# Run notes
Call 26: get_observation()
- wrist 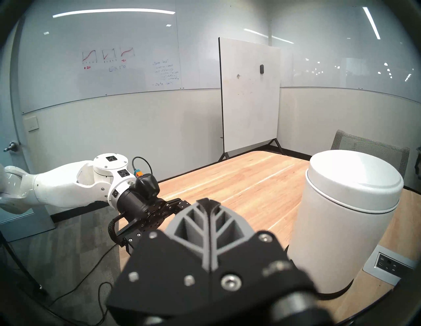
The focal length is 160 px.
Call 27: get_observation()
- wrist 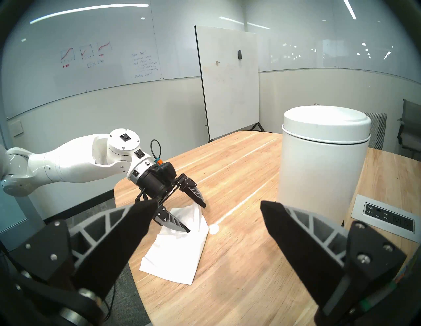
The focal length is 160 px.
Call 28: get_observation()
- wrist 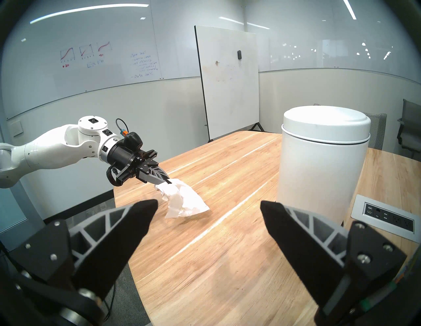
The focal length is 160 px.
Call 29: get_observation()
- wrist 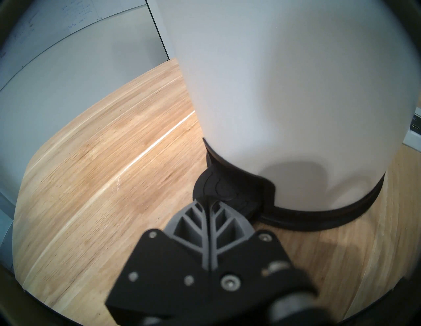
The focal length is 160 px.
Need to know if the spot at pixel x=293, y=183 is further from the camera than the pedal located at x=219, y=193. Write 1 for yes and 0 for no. 0
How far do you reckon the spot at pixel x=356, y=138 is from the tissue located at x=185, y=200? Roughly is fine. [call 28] That's roughly 0.38 m.
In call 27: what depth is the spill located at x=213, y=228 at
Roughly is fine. Depth: 0.40 m.
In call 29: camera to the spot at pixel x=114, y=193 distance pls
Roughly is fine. Roughly 0.19 m from the viewpoint.
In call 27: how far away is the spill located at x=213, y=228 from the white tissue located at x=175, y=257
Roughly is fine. Somewhere around 0.11 m.
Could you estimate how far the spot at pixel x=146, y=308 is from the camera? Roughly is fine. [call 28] Close to 0.24 m.
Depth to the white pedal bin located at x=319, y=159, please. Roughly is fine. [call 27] I'd say 0.25 m.
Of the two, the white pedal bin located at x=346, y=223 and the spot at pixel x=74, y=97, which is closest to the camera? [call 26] The white pedal bin located at x=346, y=223 is in front.
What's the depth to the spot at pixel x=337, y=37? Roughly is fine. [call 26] Its depth is about 1.68 m.
